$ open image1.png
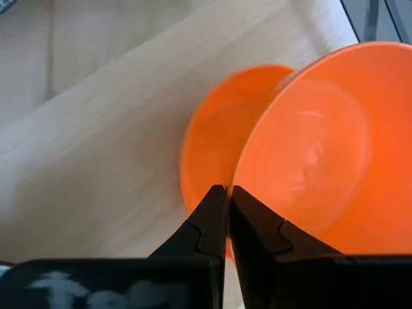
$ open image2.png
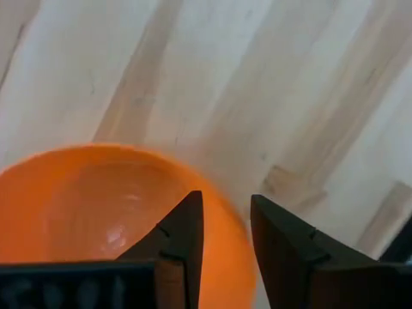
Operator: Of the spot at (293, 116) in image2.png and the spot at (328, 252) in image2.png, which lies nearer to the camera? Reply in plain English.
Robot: That would be the spot at (328, 252) in image2.png.
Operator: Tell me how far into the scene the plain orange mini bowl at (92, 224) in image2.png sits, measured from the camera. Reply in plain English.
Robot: Around 0.149 m.
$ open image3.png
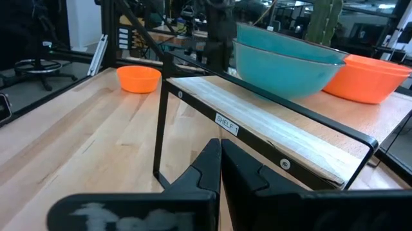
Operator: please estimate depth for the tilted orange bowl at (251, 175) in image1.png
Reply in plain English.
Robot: The tilted orange bowl at (251, 175) in image1.png sits about 0.144 m away.
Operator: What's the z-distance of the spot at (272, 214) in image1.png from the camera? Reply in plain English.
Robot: 0.081 m.
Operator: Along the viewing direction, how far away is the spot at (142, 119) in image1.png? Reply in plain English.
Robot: The spot at (142, 119) in image1.png sits about 0.180 m away.
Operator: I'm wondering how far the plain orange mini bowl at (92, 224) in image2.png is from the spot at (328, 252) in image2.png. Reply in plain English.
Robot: 0.125 m or so.
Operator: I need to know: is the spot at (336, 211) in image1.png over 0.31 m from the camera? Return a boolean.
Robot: False
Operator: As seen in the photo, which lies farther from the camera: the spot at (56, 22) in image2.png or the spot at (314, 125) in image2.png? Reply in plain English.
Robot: It would be the spot at (314, 125) in image2.png.
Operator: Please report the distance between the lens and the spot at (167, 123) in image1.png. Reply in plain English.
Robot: The spot at (167, 123) in image1.png sits about 0.186 m away.
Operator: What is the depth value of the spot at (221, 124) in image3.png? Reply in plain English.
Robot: The depth is 0.187 m.
